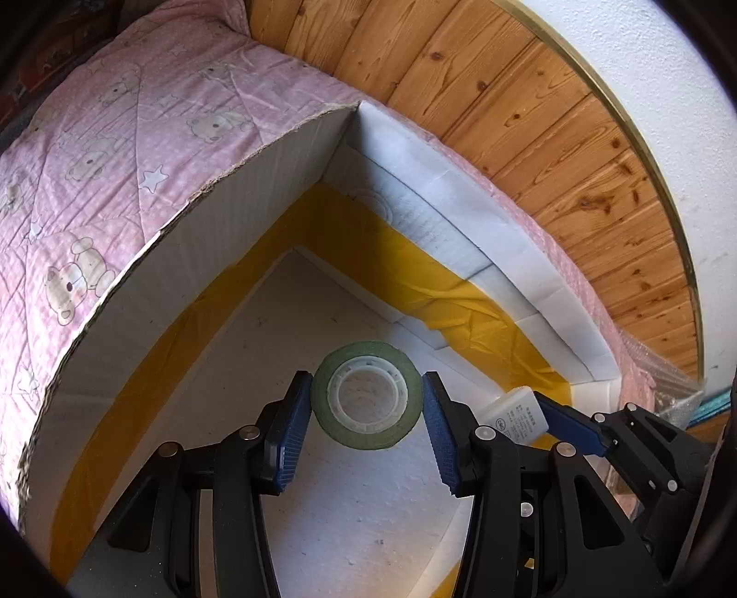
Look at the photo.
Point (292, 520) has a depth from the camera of 0.133 m.
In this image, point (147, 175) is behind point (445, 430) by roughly 0.079 m.
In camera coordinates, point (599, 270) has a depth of 0.373 m.
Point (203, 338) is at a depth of 0.122 m.
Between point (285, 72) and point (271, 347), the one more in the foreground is point (271, 347).
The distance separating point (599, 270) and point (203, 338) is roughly 0.560 m.
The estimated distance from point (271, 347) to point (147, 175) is 0.175 m.
